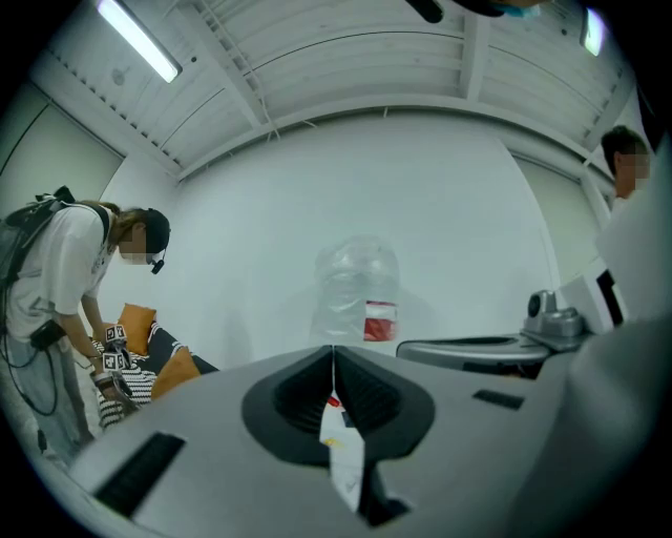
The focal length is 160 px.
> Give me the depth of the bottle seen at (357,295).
~383 millimeters
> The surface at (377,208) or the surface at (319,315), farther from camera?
the surface at (377,208)
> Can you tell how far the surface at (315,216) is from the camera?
~869 millimeters
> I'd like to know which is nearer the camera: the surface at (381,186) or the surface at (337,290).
the surface at (337,290)
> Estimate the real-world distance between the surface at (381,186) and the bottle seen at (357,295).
~715 millimeters
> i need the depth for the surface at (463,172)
~709 millimeters
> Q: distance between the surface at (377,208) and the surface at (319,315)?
~634 millimeters
